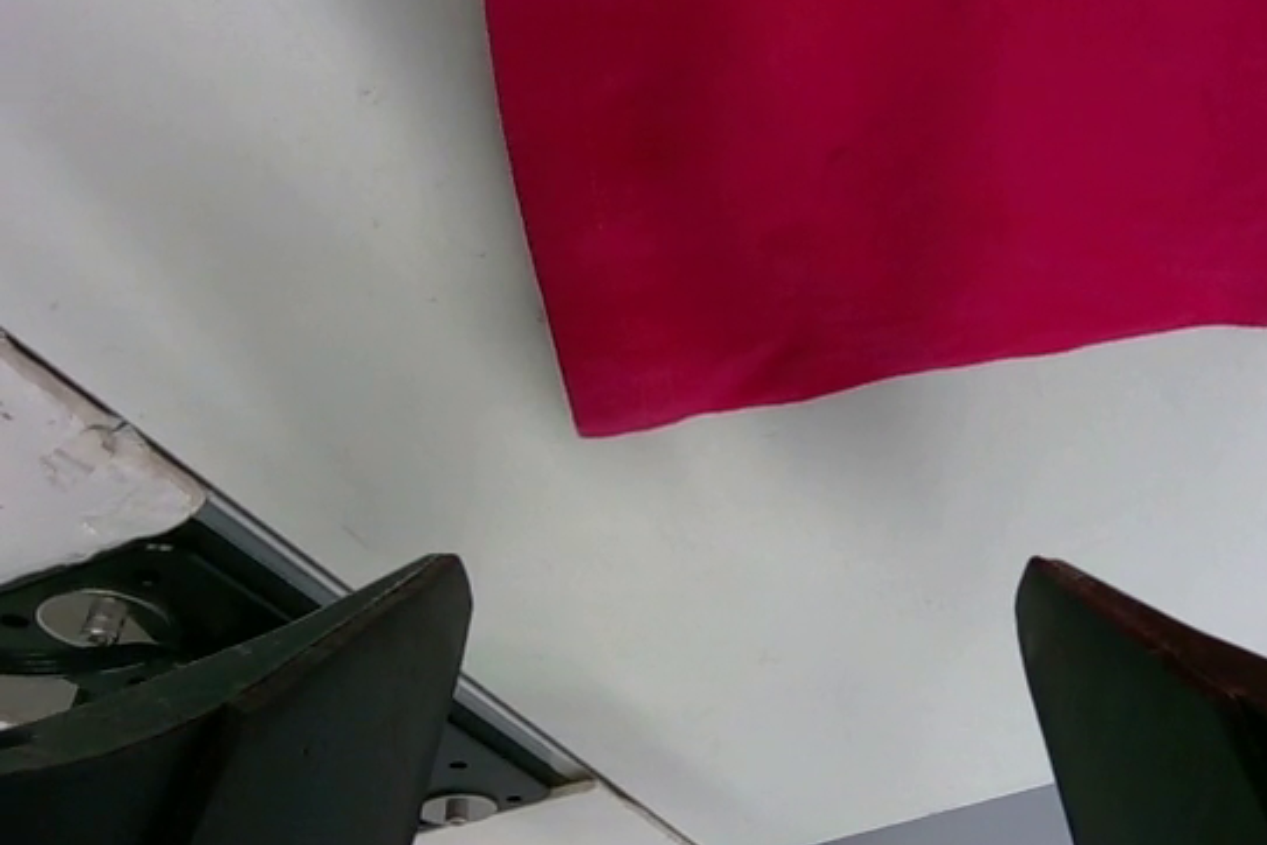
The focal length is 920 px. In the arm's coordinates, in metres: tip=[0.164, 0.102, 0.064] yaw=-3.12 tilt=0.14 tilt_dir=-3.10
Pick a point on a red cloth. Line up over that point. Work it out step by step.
Red cloth: pixel (848, 131)
Spot straight below the gripper: (701, 334)
Offset right in the picture: about 0.027 m
Offset up in the picture: about 0.042 m
Picture right, in the arm's axes = (cos(yaw), sin(yaw)) = (cos(-3.12), sin(-3.12)) = (-1.000, -0.022)
Picture up, in the arm's axes = (-sin(yaw), cos(yaw)) = (0.022, -1.000)
Move = offset right * picture right + offset up * picture up = 0.027 * (-1.000, -0.022) + 0.042 * (0.022, -1.000) = (-0.026, -0.043) m
Goal = tip + move = (0.164, 0.102) + (-0.026, -0.043) = (0.138, 0.059) m
Length of the move = sqrt((-0.026)^2 + (-0.043)^2) = 0.050 m
Lined up already (within 0.02 m)? 0.050 >= 0.02, so no
